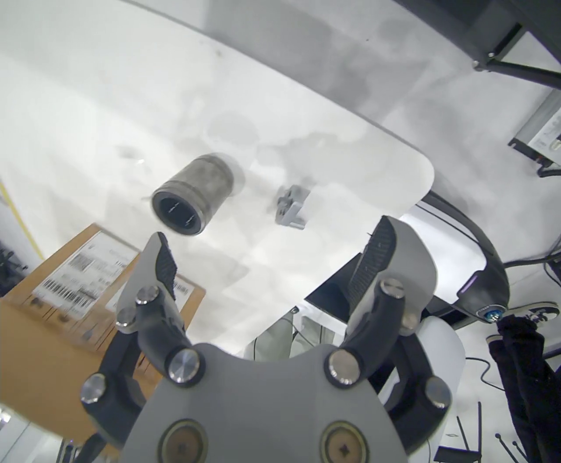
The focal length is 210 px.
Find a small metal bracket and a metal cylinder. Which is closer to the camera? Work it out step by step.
Small metal bracket: at (291, 203), depth ~ 20.0 cm
Metal cylinder: at (186, 203), depth ~ 16.6 cm
Compare the depths: 16.6 < 20.0
Answer: metal cylinder
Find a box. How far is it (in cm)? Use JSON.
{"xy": [57, 318], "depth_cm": 25.7}
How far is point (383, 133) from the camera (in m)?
0.160
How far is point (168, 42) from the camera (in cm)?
15.9
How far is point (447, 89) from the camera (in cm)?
54.6
